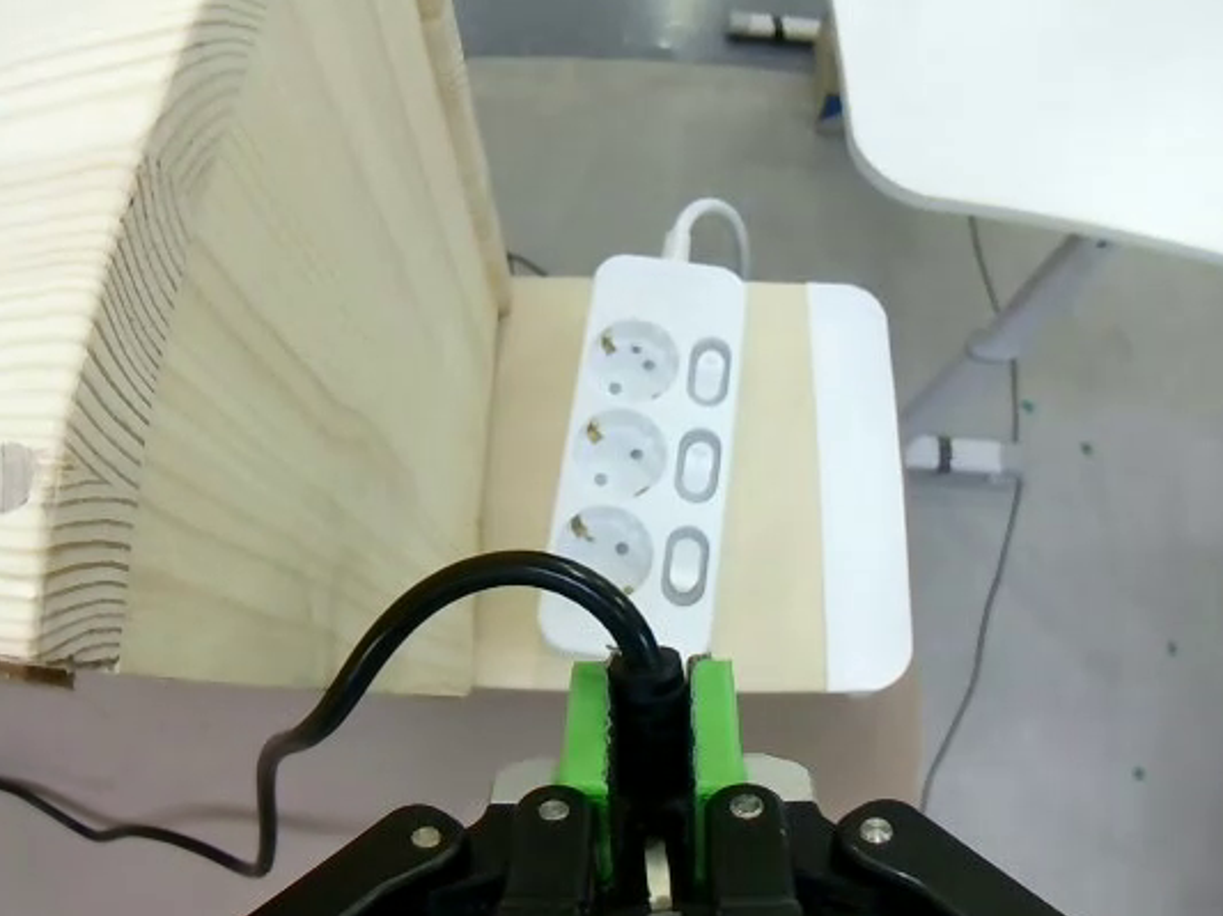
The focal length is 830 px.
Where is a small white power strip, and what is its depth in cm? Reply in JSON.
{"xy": [650, 428], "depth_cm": 34.5}
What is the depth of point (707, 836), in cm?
9.6
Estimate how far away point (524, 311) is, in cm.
40.1
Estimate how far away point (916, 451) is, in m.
1.350
